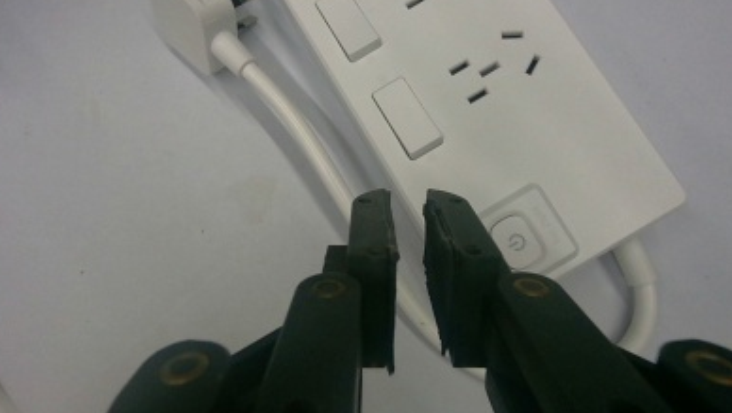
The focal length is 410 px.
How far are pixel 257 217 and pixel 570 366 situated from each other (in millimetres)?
147

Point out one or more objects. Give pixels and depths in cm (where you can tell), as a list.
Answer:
- white cord (293,123)
- round power button (517,236): 14.0 cm

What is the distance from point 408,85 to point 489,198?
5.1 cm

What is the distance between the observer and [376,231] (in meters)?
0.082

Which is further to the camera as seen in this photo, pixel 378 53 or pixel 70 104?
pixel 70 104

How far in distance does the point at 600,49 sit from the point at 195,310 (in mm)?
205

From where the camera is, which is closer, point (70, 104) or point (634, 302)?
point (634, 302)

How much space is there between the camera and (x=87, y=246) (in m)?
0.183

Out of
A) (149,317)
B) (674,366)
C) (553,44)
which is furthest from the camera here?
(149,317)

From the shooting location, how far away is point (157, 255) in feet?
0.590

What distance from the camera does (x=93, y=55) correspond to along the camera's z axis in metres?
0.192

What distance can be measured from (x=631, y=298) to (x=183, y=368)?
0.167 metres

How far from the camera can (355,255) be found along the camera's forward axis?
0.075 meters

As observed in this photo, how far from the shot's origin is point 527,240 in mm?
140

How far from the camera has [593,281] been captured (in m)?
0.161

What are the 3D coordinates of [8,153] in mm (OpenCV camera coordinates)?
(-167, -25, 191)

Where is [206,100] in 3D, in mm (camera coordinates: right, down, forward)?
(-72, -48, 185)

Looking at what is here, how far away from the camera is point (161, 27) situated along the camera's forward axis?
0.581ft
